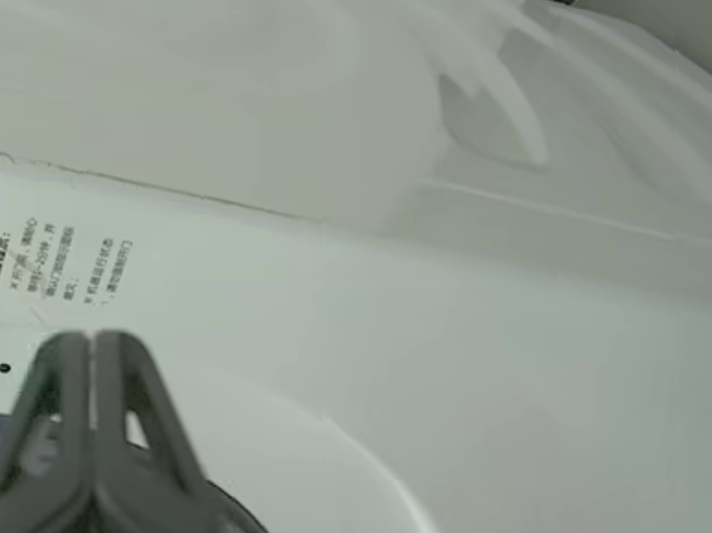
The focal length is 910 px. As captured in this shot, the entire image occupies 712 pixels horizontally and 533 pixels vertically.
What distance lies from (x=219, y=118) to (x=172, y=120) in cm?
2.6

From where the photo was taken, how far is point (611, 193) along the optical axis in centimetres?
46.6

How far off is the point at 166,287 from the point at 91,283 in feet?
0.09

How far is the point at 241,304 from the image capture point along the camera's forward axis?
0.33 metres

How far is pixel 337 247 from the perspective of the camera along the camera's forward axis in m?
0.33

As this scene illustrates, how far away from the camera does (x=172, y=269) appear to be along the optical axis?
31.3 cm

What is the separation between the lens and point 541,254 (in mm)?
372

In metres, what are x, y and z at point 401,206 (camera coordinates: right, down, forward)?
(0.015, -0.022, 0.359)

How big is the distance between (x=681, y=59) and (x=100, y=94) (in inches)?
24.09

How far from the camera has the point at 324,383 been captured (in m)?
0.36

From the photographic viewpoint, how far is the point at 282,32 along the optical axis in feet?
1.67

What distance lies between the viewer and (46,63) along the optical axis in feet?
1.15

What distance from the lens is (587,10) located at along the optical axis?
974mm

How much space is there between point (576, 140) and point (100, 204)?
30.0 centimetres

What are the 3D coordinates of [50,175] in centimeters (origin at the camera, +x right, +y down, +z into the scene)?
(-9.7, -3.1, 28.3)

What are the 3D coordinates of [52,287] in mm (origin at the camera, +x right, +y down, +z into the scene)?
(-103, 6, 305)

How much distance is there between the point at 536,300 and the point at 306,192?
0.09m
